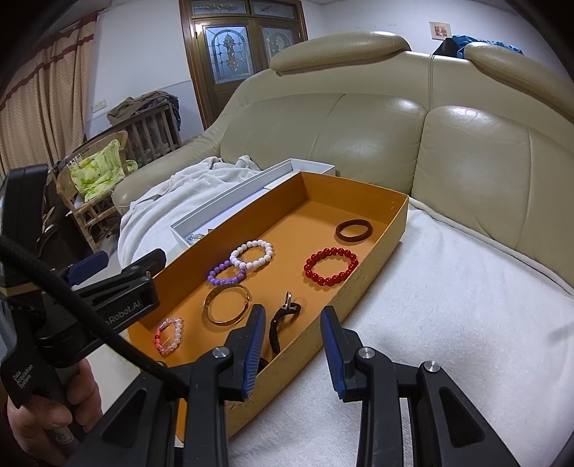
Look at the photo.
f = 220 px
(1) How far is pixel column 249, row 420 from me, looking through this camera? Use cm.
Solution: Around 15.8 cm.
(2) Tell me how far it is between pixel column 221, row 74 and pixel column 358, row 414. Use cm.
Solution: My estimate is 337.6 cm.
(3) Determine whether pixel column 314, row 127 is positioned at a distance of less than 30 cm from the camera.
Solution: No
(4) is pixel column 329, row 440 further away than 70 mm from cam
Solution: Yes
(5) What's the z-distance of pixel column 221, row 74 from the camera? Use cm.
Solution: Roughly 213.9 cm.
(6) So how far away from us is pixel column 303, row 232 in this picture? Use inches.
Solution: About 13.4 in from the camera.
